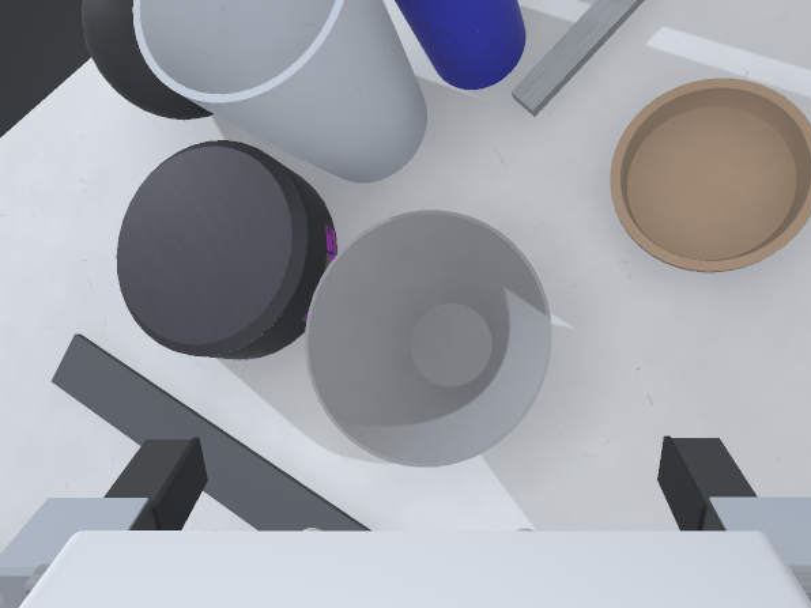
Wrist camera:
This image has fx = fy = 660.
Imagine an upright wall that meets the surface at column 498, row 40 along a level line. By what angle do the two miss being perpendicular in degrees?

About 90°

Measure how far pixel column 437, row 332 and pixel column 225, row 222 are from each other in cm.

About 9 centimetres

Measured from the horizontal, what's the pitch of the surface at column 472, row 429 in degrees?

About 56°

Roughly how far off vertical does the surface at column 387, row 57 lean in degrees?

About 5°

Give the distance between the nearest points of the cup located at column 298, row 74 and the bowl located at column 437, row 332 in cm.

About 3 centimetres

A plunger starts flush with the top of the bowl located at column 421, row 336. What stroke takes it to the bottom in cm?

About 4 centimetres

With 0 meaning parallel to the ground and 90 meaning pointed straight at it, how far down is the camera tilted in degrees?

About 70°

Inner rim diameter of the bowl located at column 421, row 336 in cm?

About 8 centimetres

